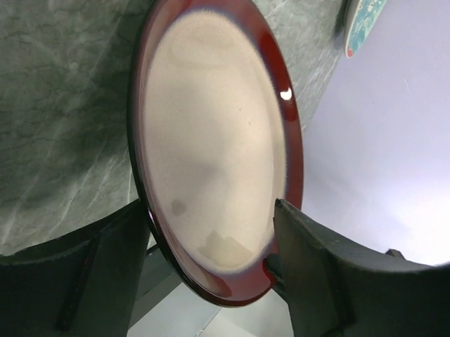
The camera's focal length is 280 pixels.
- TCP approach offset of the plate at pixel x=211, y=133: 59 mm
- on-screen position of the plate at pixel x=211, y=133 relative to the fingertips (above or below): above
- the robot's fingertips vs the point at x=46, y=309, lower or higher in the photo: higher
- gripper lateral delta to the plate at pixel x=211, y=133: 4 mm to the left
